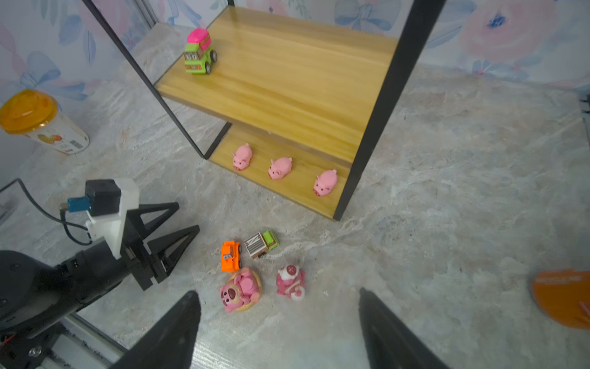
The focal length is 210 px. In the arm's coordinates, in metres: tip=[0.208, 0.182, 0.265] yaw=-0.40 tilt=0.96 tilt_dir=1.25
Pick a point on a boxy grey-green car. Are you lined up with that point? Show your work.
Boxy grey-green car: pixel (261, 244)
Spot straight below the gripper: (295, 302)
Error right in the image: about -0.049 m
Error up in the image: about 0.074 m
Image right, in the arm's axes = (cos(yaw), sin(yaw)) = (cos(-0.40), sin(-0.40)) = (0.921, -0.389)
Image up, in the arm's axes = (-sin(yaw), cos(yaw)) = (0.389, 0.921)
Move = error right * image right + error up * image up = -0.049 * (0.921, -0.389) + 0.074 * (0.389, 0.921) = (-0.016, 0.087) m
Goal = tip + move = (0.208, 0.182) + (-0.016, 0.087) = (0.192, 0.269) m
Distance to move = sqrt((-0.016)^2 + 0.087^2) = 0.088 m
Lined up (within 0.02 m)? 0.088 >= 0.02, so no
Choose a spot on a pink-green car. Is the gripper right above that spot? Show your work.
Pink-green car: pixel (199, 52)
Spot straight below the gripper: (295, 302)
Error right in the image: about -0.105 m
Error up in the image: about 0.265 m
Image right, in the arm's axes = (cos(yaw), sin(yaw)) = (cos(-0.40), sin(-0.40)) = (0.921, -0.389)
Image up, in the arm's axes = (-sin(yaw), cos(yaw)) = (0.389, 0.921)
Move = error right * image right + error up * image up = -0.105 * (0.921, -0.389) + 0.265 * (0.389, 0.921) = (0.006, 0.285) m
Goal = tip + move = (0.208, 0.182) + (0.006, 0.285) = (0.214, 0.467) m
Distance to move = sqrt(0.006^2 + 0.285^2) = 0.285 m
Lined up (within 0.02 m)? 0.285 >= 0.02, so no
